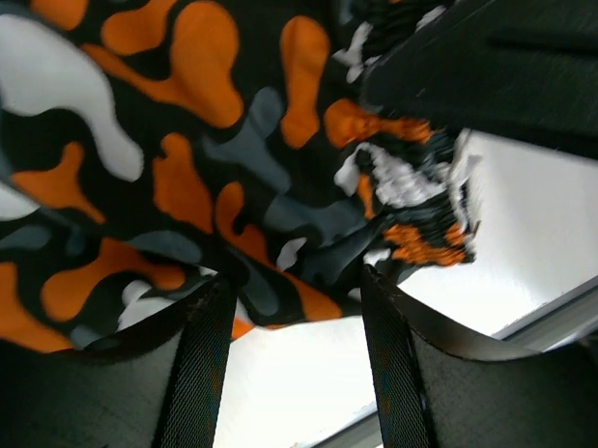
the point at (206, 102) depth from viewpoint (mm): 138
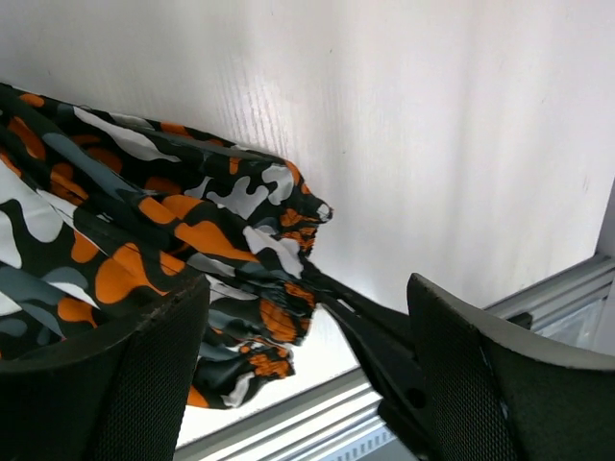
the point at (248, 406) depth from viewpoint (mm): 368
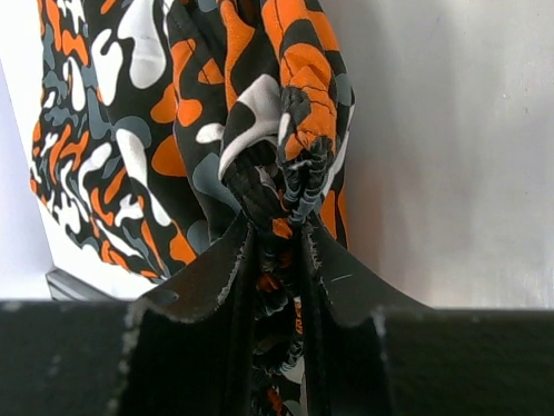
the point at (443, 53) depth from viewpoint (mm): 189
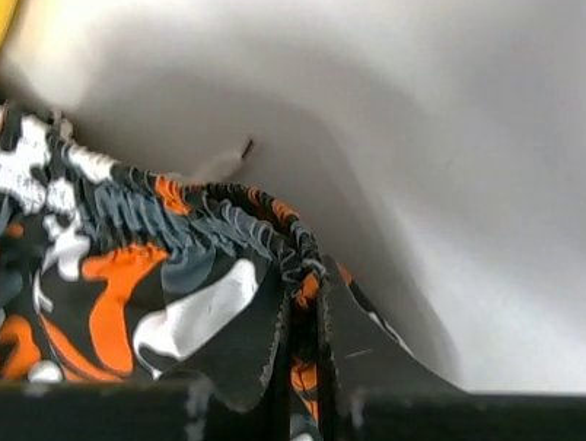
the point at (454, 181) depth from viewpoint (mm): 163
